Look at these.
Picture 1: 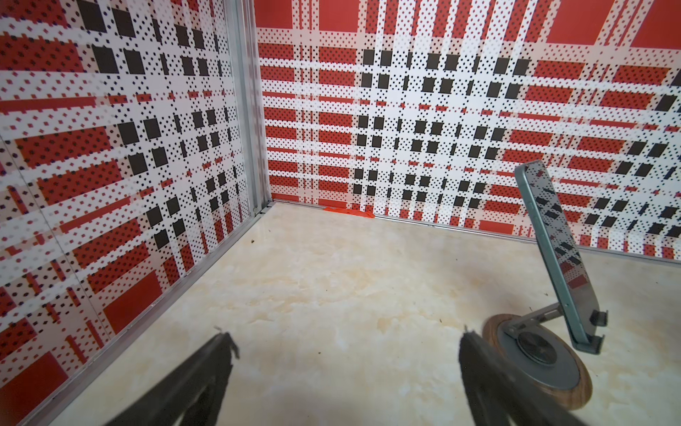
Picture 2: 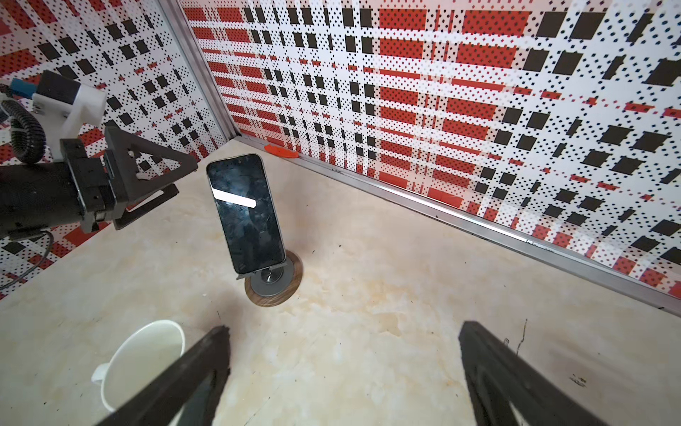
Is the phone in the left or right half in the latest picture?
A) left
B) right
A
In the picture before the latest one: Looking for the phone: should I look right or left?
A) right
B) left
A
